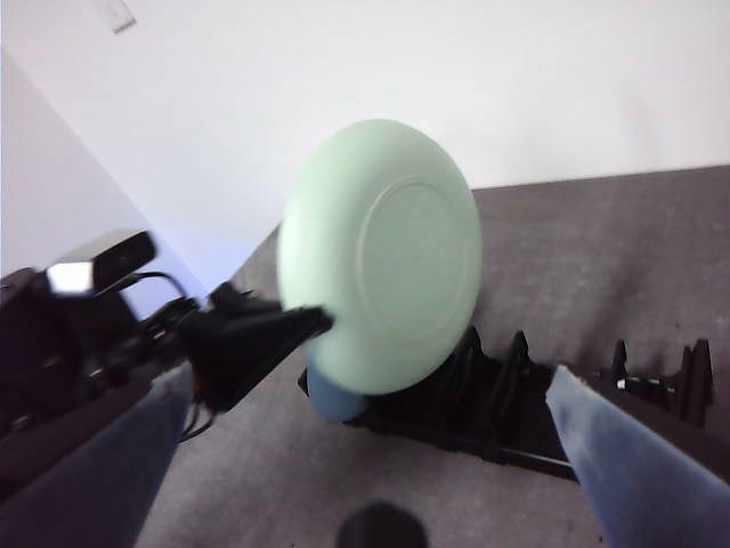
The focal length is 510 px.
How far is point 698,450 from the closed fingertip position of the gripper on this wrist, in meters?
0.07

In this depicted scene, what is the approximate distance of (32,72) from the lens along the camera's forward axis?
128.2 centimetres

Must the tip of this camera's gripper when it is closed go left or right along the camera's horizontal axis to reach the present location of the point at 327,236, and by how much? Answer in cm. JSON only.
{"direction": "left", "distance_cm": 3.1}

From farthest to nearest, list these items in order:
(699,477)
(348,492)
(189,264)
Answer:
1. (189,264)
2. (348,492)
3. (699,477)

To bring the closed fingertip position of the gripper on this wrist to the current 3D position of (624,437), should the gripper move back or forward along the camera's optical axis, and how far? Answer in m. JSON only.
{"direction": "back", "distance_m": 0.034}

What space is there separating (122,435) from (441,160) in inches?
13.72

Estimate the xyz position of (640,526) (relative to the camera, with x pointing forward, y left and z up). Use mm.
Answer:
(96, -50, -48)

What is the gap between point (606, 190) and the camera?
0.76 m

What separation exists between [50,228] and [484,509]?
131.8cm

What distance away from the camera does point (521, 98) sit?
77.0cm

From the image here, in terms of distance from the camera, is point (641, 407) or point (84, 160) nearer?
point (641, 407)

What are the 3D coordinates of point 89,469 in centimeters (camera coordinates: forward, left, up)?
(8.7, 4.8, -3.3)

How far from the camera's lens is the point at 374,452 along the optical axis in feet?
1.91

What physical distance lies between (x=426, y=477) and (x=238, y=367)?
282 millimetres

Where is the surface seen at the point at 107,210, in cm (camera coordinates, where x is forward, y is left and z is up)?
(143.8, 74.0, 17.2)

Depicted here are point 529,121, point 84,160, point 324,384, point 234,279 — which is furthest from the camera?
point 84,160

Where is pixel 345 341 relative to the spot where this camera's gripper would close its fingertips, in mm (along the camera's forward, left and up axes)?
(233, 21, -24)

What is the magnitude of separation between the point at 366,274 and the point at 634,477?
27.0 centimetres

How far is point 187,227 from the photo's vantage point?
1.47 meters

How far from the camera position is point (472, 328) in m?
0.58

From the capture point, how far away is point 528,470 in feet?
1.62

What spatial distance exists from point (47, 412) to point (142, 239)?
0.422ft

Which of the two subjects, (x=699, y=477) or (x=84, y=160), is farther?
(x=84, y=160)

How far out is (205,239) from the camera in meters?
1.48

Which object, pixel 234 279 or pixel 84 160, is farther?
pixel 84 160

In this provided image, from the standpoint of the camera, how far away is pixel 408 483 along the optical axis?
536 mm

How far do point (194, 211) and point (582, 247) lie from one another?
3.446ft
